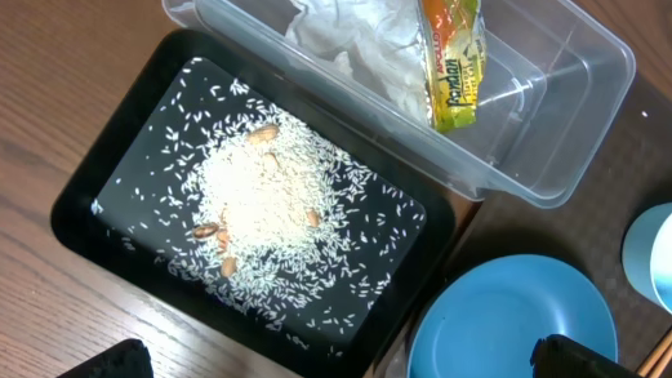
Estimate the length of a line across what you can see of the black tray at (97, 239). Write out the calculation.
Actual size ≈ 29.8 cm
Edge pixels: (109, 121), (414, 299)
Size in the image = √((414 - 109)² + (299 - 121)²) = 353 px
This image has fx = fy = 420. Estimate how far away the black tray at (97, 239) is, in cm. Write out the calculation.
Distance = focal length × actual size / size in the image = 420 × 29.8 / 353 = 35.5 cm
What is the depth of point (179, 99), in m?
0.340
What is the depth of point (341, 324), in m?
0.379
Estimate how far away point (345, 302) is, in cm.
37.8
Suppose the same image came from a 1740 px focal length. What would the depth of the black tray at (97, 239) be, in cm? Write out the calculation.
Distance = focal length × actual size / size in the image = 1740 × 29.8 / 353 = 146.9 cm
